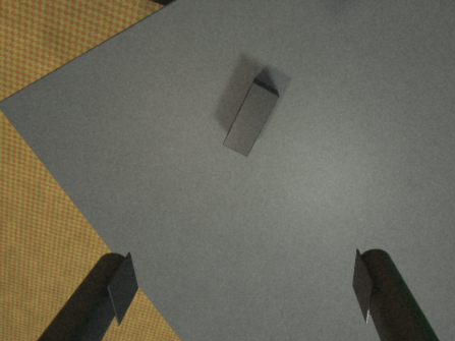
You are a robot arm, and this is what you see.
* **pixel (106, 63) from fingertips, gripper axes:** 0.193 m to the left, 0.058 m up, 0.338 m forward
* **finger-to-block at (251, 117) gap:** 0.284 m
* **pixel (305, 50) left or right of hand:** Right
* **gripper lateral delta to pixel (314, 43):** 0.068 m to the right
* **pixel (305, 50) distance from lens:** 0.402 m
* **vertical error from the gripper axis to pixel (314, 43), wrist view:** 0.081 m up
